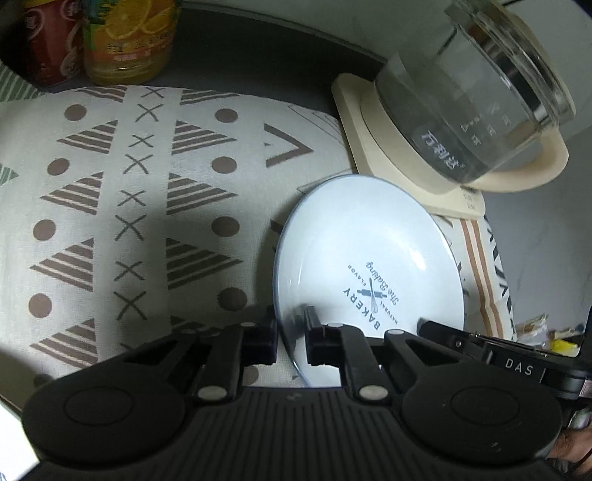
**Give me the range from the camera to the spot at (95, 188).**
about 5.5 inches

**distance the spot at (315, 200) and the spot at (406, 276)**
about 4.0 inches

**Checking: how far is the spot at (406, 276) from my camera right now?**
about 8.4 inches

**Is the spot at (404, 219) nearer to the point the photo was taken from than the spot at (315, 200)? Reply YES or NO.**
NO

